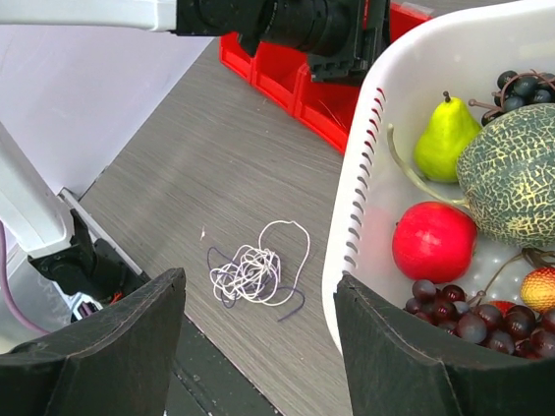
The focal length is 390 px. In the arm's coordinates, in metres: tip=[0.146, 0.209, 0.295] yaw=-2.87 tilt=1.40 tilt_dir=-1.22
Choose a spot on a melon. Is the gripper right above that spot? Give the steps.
Melon: at (518, 167)
Going straight down, the gripper lands at: (393, 380)
Offset right in the picture: about 0.133 m
Offset up in the picture: about 0.127 m
Picture right, in the arm's axes = (cos(yaw), sin(yaw)) = (cos(-2.87), sin(-2.87)) = (-0.963, -0.268)
Picture up, in the arm's axes = (-sin(yaw), cos(yaw)) = (0.268, -0.963)
Move = offset right * picture right + offset up * picture up = 0.133 * (-0.963, -0.268) + 0.127 * (0.268, -0.963) = (-0.094, -0.158) m
New position = tip + move = (0.146, 0.209) + (-0.094, -0.158) = (0.052, 0.051) m
Length of the move = sqrt((-0.094)^2 + (-0.158)^2) = 0.184 m
Lined up (within 0.02 m)? 0.184 >= 0.02, so no
